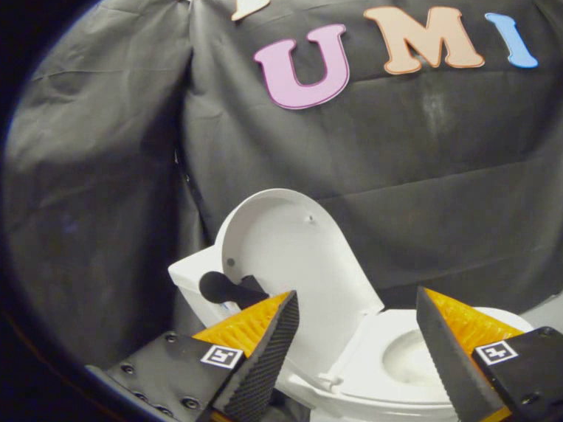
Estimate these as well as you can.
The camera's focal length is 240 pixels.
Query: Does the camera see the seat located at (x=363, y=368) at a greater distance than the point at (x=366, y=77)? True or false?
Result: False.
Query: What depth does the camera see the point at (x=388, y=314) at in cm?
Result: 45.0 cm.
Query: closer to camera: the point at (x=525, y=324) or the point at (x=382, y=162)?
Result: The point at (x=525, y=324).
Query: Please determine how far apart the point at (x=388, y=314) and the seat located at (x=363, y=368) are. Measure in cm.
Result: 16.0 cm.
